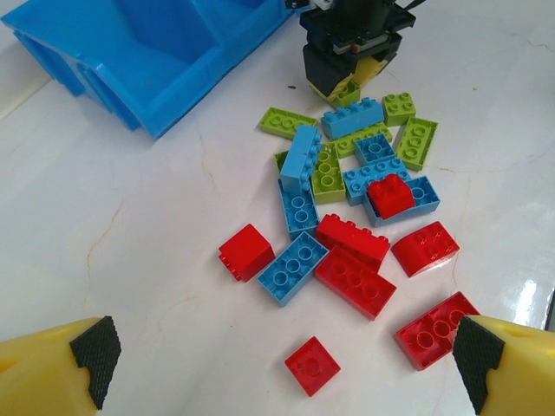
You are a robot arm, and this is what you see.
How far must the arm move sideways so the gripper is aligned with the small red square brick at pixel (312, 365) (centimeters)? Right: 2.4 centimeters.
How much farther forward along the approach axis is the small red square brick at pixel (312, 365) than the fingertips (centimeters)? Approximately 11.5 centimeters.
How far ahead of the fingertips, along the gripper's axis, is the legos at pixel (356, 200) (centimeters)? Approximately 24.4 centimeters.
Relative to my fingertips, how far to the side is the legos at pixel (356, 200) (centimeters)? Right: 7.6 centimeters.
by how far is the small red square brick at pixel (312, 365) above or below the gripper axis in the wrist cam image
Give it in centimeters. Down: 15.1 centimeters.
